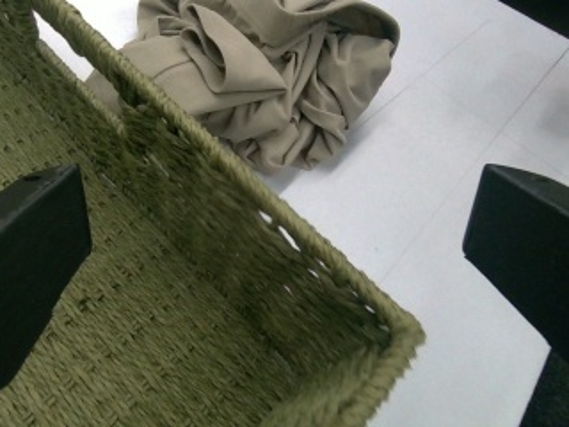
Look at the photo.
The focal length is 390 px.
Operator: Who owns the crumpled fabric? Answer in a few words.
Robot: Can't tell from the photo.
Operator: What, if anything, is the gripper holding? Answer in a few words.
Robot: Nothing; it's open.
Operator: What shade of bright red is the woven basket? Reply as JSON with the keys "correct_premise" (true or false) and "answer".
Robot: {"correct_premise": false, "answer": "The woven basket is not bright red; it is olive green."}
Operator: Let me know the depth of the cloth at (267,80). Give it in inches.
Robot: 9.4 inches
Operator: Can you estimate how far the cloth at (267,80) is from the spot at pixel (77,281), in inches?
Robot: 6.4 inches
